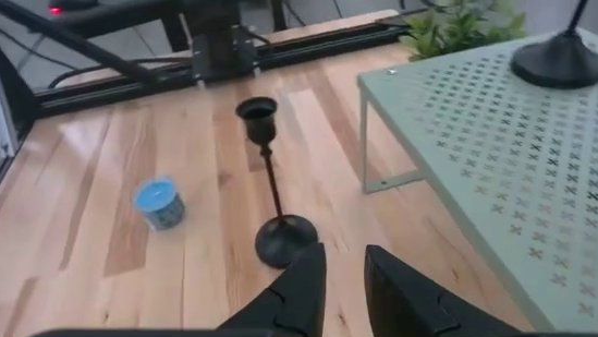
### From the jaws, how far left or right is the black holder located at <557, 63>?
17.7 cm to the right

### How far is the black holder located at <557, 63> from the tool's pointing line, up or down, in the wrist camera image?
5.7 cm up

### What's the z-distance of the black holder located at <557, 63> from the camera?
27.1 cm

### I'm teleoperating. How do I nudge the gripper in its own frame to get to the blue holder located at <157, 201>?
18.8 cm to the left, then 9.0 cm down, then 28.0 cm forward

